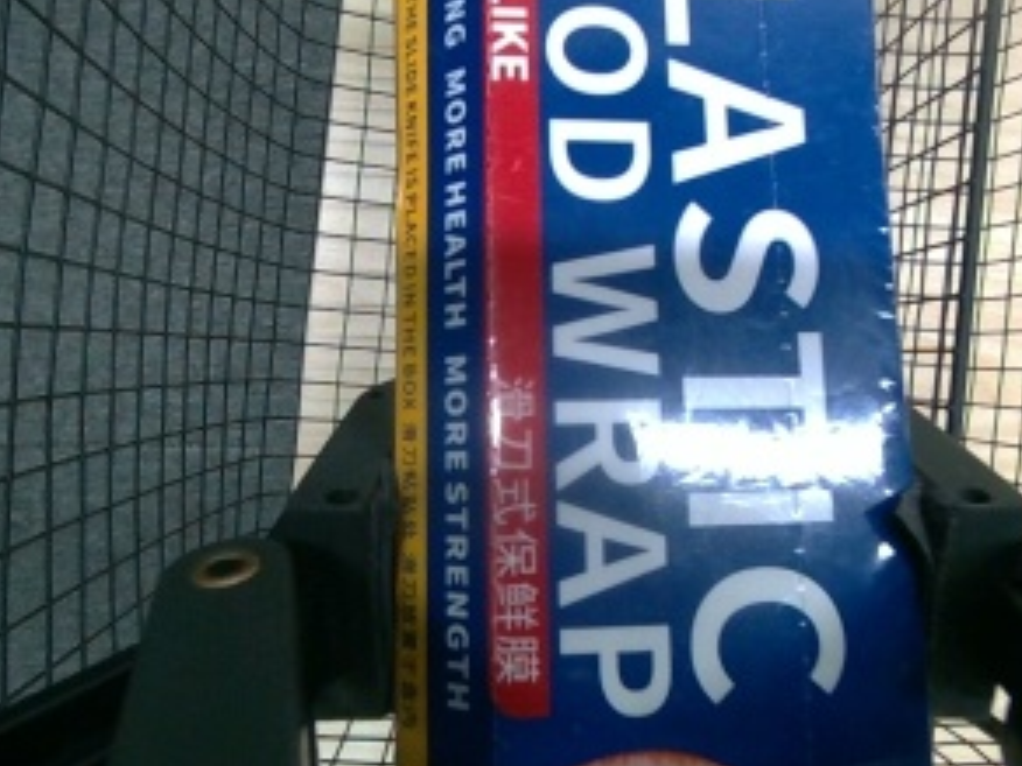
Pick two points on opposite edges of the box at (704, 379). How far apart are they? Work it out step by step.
Real span: about 5.0 cm
Edges: (400, 379), (897, 379)
Span in pixels = 897 - 400 = 497 px
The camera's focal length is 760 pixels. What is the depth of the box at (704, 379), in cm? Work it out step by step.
Distance = focal length * real span / span in pixels = 760 * 5.0 / 497 = 7.6 cm
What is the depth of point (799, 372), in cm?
7.5
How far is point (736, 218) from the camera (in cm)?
7.6
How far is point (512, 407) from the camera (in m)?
0.072
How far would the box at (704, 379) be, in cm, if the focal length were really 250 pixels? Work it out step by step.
Distance = focal length * real span / span in pixels = 250 * 5.0 / 497 = 2.5 cm
